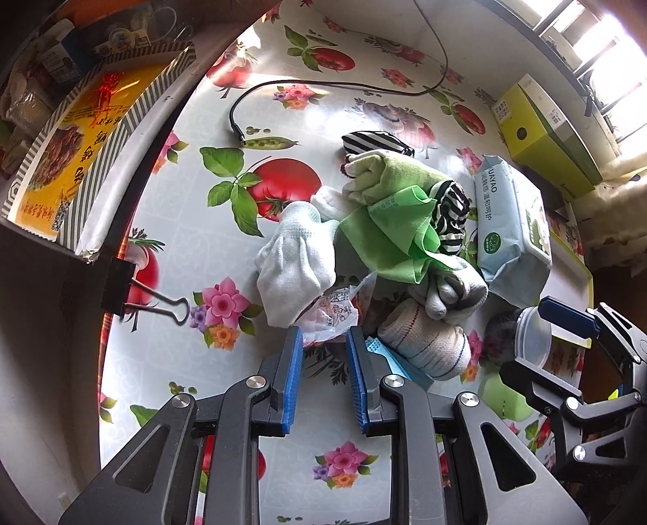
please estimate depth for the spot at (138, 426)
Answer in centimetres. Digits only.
14.7
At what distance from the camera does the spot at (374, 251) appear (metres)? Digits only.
0.179
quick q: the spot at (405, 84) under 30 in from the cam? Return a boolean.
True
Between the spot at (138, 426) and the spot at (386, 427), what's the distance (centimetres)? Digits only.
22.6
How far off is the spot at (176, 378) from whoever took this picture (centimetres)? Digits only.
16.7
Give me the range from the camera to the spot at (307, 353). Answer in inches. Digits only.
7.6
